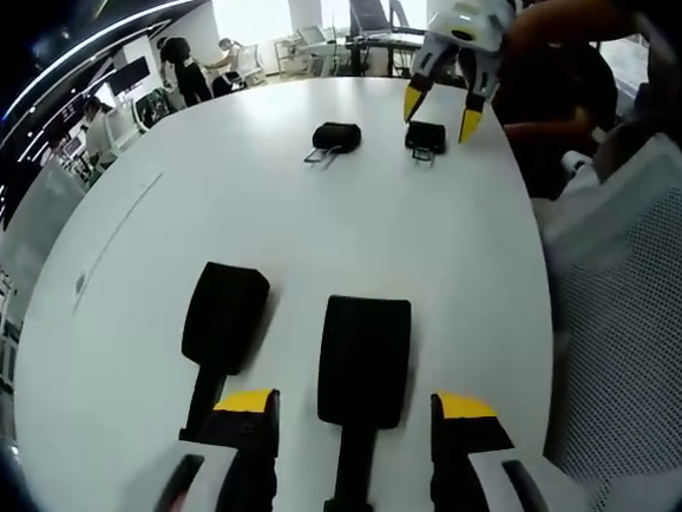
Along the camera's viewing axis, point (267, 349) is 16.3 cm out.
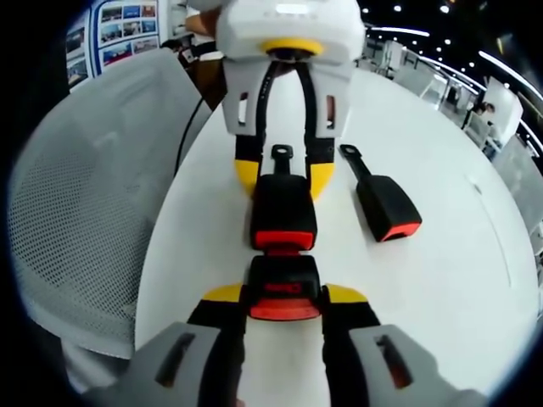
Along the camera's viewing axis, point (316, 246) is 15.3 cm out.
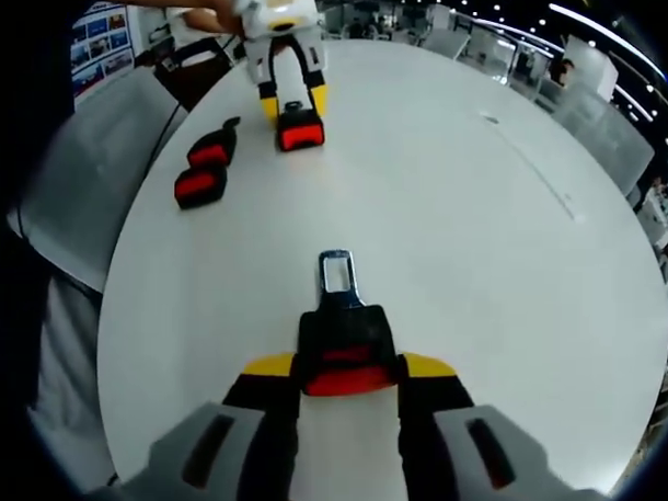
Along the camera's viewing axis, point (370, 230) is 17.7 cm out.
